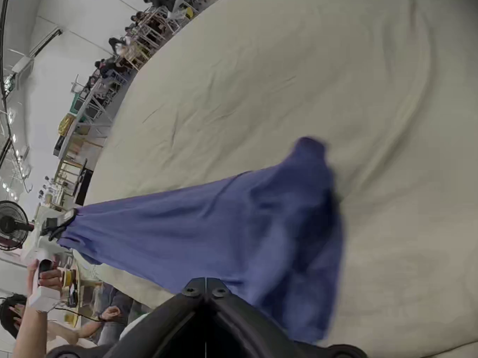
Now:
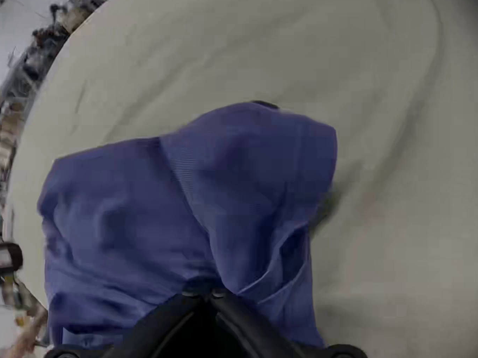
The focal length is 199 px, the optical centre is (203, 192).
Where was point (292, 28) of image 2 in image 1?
[333, 104]
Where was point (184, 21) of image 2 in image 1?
[264, 93]
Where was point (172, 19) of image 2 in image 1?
[254, 89]
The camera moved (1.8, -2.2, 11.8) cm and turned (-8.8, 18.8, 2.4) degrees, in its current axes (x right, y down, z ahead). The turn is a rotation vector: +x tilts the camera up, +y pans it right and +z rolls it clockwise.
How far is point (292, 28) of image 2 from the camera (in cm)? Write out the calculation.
Match in image 1: (333, 104)
Lens distortion: too large to triangulate
Estimated depth ≈ 11.7 cm
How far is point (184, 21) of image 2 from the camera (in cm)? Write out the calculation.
Match in image 1: (264, 93)
Lens distortion: too large to triangulate
Estimated depth ≈ 17.3 cm
